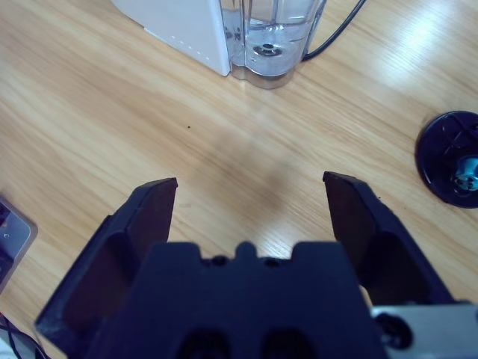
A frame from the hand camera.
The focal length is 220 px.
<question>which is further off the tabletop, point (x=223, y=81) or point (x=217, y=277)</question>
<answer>point (x=217, y=277)</answer>
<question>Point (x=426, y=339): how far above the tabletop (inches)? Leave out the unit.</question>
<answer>8.0</answer>
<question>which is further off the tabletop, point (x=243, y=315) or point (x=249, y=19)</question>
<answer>point (x=243, y=315)</answer>
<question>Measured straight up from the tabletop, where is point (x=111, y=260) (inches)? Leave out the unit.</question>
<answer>7.0</answer>
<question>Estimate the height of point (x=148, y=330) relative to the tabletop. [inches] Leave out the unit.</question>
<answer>8.1</answer>
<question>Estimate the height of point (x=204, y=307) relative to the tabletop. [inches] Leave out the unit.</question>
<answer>8.0</answer>
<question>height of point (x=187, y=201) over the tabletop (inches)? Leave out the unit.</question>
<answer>0.0</answer>
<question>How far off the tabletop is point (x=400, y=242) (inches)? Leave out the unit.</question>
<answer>7.0</answer>
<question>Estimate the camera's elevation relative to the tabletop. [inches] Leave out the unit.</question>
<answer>9.8</answer>
